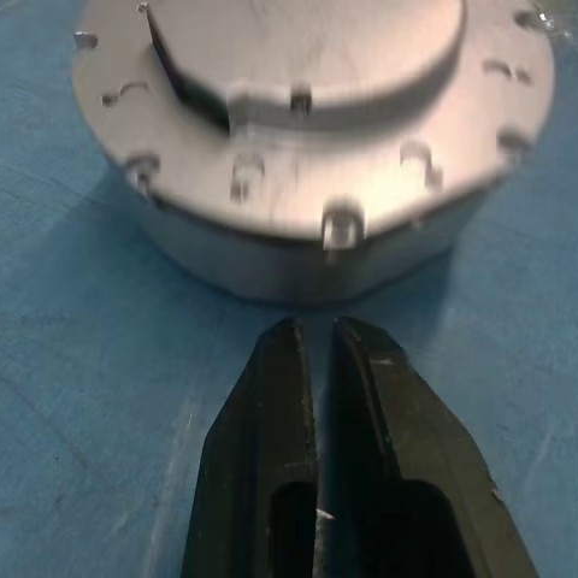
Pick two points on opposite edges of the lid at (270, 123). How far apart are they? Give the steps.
Physical span ~ 8.2 cm
Opposite edges: (88, 123), (543, 123)
Apparent span = 543 - 88 = 455 px
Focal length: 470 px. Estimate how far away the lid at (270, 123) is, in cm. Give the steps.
Depth = focal length * physical span / apparent span = 470 * 8.2 / 455 = 8.5 cm
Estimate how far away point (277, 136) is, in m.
0.081
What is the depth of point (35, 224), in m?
0.118
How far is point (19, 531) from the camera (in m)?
0.078
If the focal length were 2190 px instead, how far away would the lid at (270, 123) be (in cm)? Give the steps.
Depth = focal length * physical span / apparent span = 2190 * 8.2 / 455 = 39.5 cm
